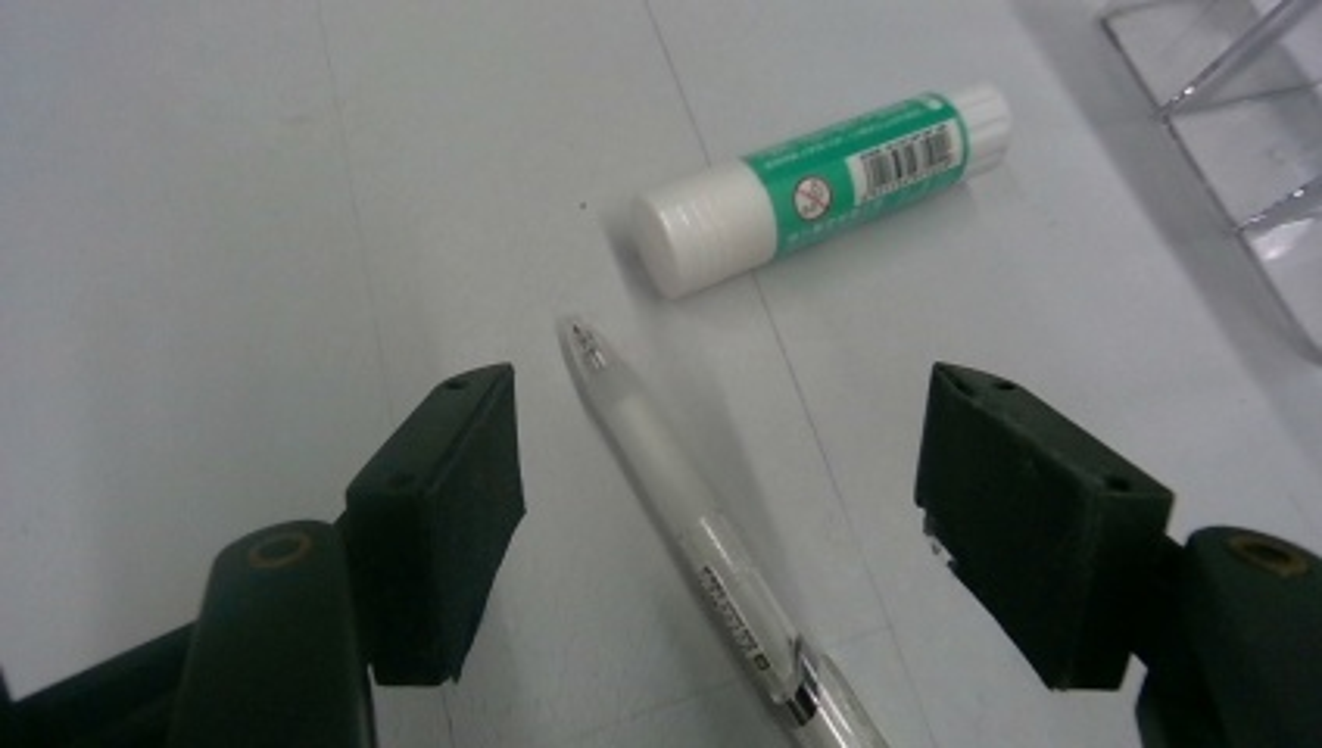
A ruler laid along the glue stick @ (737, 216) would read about 0.10 meters.
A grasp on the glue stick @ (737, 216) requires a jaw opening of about 0.02 meters.
